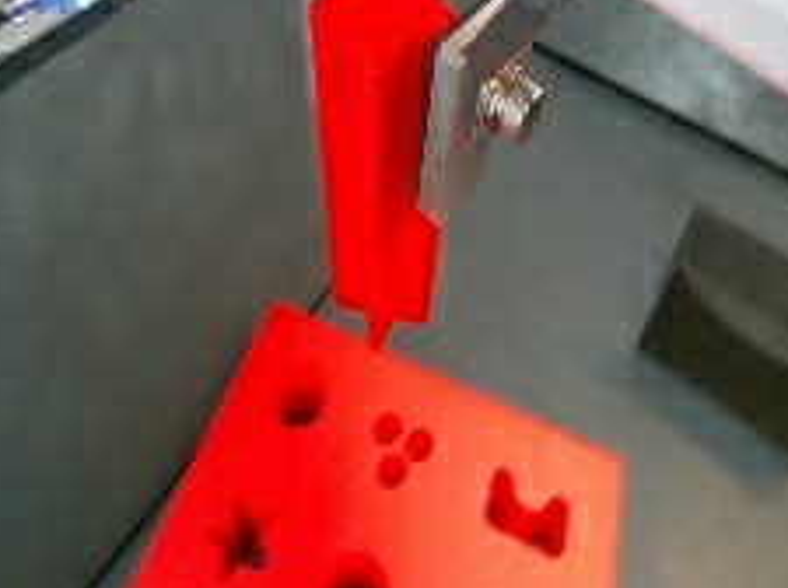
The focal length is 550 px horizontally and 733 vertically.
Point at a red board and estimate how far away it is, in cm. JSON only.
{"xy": [478, 533], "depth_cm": 29.6}
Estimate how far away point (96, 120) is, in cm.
34.6
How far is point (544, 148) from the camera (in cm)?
53.0
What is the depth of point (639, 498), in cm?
35.5
